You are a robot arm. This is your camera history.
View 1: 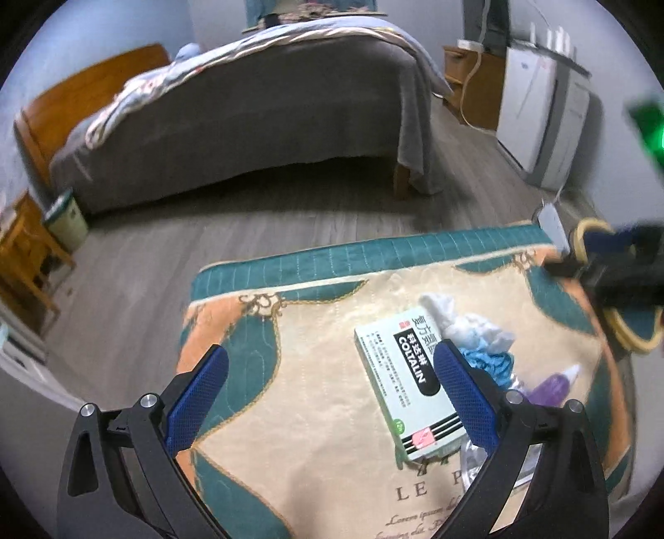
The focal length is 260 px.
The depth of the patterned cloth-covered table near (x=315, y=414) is 20.0 cm.
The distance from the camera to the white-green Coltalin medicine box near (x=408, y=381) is 19.3 cm.
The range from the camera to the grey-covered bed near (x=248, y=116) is 58.4 cm.
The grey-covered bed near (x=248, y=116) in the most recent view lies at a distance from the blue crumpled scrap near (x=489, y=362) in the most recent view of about 74.8 cm.
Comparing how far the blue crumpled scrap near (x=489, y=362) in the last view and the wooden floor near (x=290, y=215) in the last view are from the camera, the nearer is the blue crumpled scrap.
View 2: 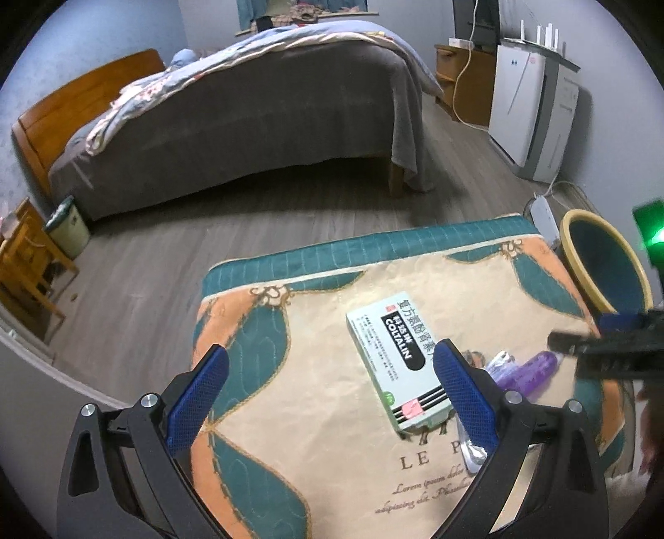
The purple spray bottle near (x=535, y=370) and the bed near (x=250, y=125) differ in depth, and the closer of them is the purple spray bottle.
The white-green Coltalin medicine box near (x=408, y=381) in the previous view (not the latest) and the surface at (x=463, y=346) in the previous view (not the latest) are 5.7 cm apart.
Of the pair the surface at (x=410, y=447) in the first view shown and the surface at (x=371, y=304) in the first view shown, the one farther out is the surface at (x=371, y=304) in the first view shown.
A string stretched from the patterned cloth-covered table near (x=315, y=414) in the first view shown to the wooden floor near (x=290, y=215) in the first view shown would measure 62.7 cm.
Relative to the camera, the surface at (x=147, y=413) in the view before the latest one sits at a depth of 5.5 cm.
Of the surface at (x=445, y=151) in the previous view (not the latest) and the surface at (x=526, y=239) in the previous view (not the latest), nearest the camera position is the surface at (x=526, y=239) in the previous view (not the latest).
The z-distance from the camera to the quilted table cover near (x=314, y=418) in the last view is 21.4 cm.
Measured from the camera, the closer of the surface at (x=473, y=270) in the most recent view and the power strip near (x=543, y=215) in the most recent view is the surface at (x=473, y=270) in the most recent view.
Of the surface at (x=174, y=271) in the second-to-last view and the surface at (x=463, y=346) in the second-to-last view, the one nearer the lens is the surface at (x=463, y=346) in the second-to-last view.
